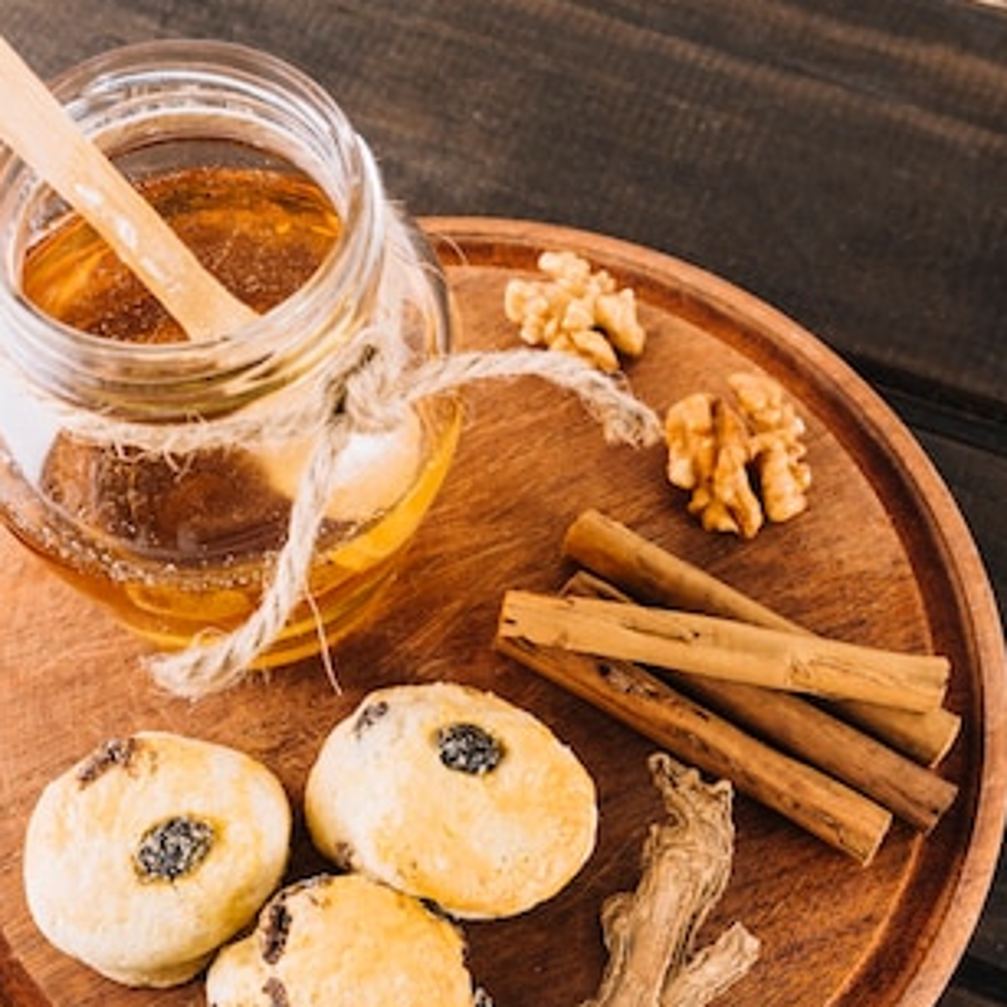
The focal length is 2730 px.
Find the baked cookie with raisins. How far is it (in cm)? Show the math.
Pixel: (454, 798)
Edge pixels: (316, 762), (592, 838)
Apparent span = sqrt((592 - 316)^2 + (838 - 762)^2) = 286 px
Real span: about 4.9 cm
Distance = focal length * real span / apparent span = 2730 * 4.9 / 286 = 46.8 cm
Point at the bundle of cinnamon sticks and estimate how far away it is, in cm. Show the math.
Pixel: (742, 687)
Edge pixels: (510, 592), (956, 795)
Apparent span = sqrt((956 - 510)^2 + (795 - 592)^2) = 490 px
Real span: about 8.9 cm
Distance = focal length * real span / apparent span = 2730 * 8.9 / 490 = 49.6 cm
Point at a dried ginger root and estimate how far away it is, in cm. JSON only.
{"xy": [637, 969], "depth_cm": 47.6}
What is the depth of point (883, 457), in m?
0.528
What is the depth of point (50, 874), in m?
0.470
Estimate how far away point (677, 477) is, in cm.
51.9
